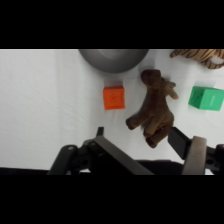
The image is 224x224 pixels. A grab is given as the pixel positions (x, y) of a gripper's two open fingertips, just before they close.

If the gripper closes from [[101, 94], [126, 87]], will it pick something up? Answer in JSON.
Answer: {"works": true}

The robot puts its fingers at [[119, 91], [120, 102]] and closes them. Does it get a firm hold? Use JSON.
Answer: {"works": false, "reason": "too_narrow"}

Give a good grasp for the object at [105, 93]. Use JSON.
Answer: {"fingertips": [[100, 98], [127, 96]]}

